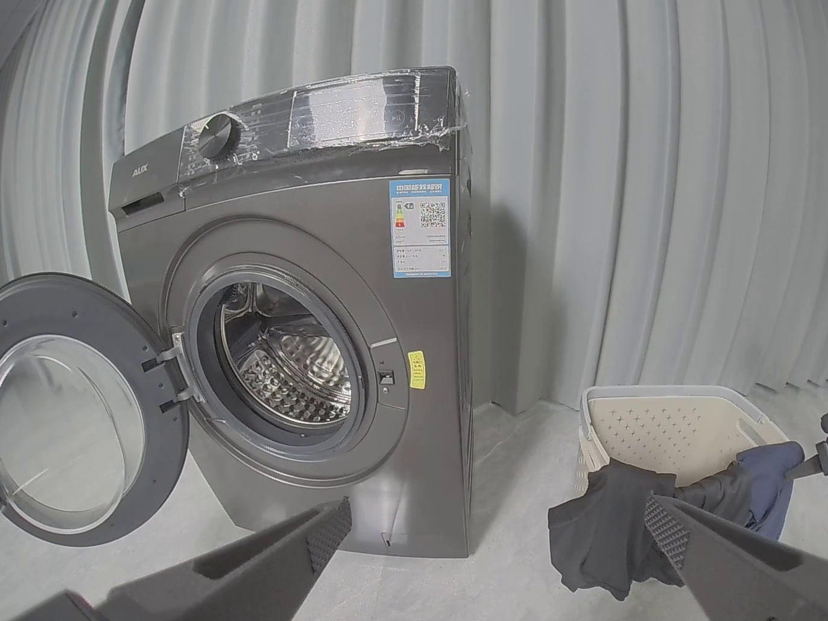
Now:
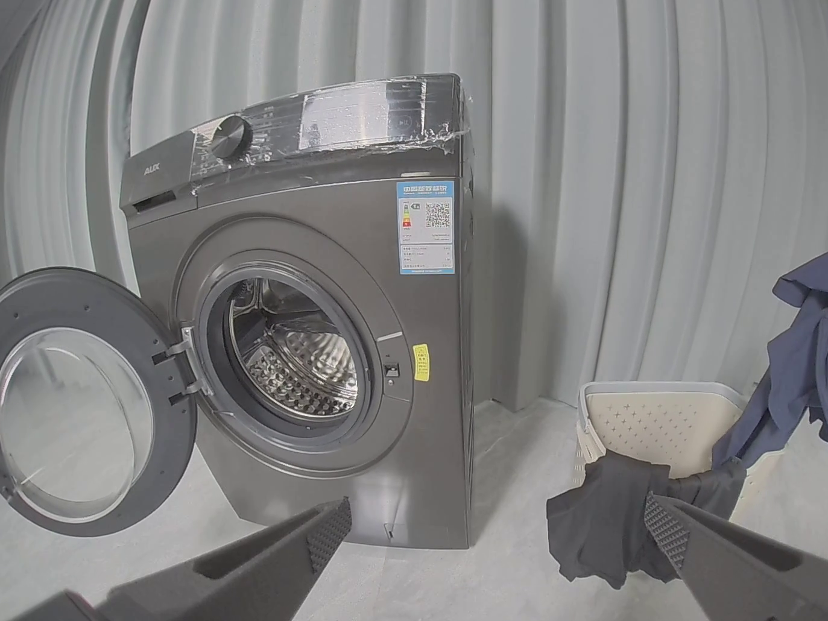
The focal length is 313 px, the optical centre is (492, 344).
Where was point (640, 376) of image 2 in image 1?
[642, 380]
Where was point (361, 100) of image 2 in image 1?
[352, 95]
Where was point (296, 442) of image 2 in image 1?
[290, 451]
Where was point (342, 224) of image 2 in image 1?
[333, 225]
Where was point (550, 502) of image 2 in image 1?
[552, 511]
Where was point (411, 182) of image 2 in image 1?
[404, 181]
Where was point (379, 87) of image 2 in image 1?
[371, 81]
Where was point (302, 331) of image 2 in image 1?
[297, 335]
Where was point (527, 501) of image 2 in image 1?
[528, 507]
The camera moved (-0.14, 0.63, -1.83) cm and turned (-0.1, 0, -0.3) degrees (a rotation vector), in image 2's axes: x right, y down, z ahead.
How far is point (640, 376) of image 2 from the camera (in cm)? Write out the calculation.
Same point in image 1: (642, 380)
Lens distortion: too large to triangulate
Estimated depth ≈ 117.2 cm
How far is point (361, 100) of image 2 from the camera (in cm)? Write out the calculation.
Same point in image 1: (352, 95)
Lens distortion: too large to triangulate
Estimated depth ≈ 28.6 cm
